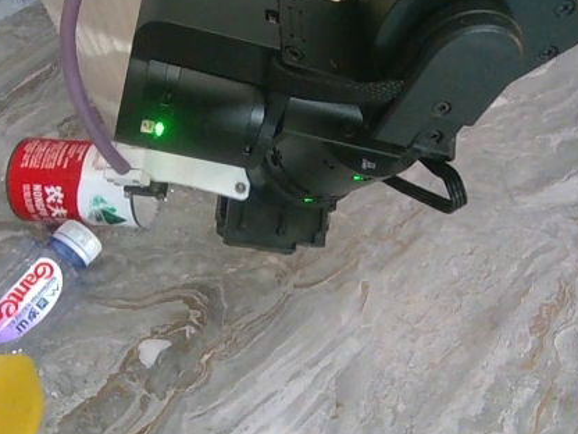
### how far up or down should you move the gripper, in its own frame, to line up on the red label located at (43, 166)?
down 8.2 cm

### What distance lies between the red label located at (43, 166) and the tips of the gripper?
34.1 cm

